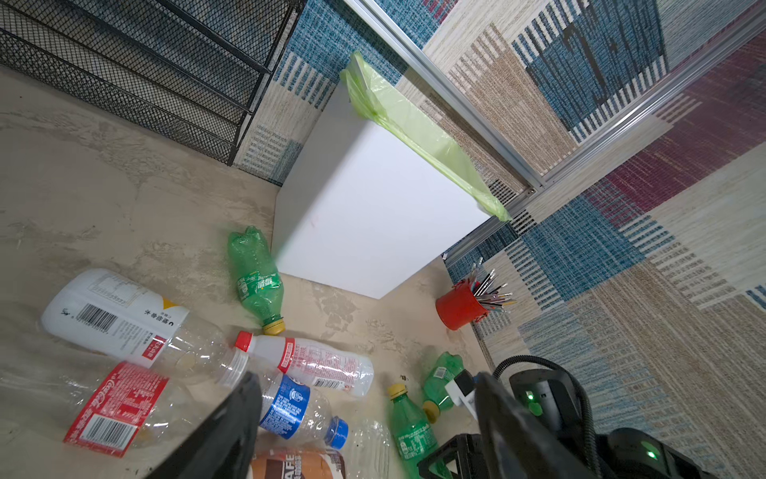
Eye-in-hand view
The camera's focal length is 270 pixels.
### Work out how far left or right the blue-labelled bottle at (286, 408) is from the claw.
left by 94 millimetres

### Along the line the hand is pointing, how far ahead of the fingertips does the blue-labelled bottle at (286, 408) lie?
136 millimetres

### Up or down relative to the camera picture to get the arm pointing at the blue-labelled bottle at (286, 408)?
down

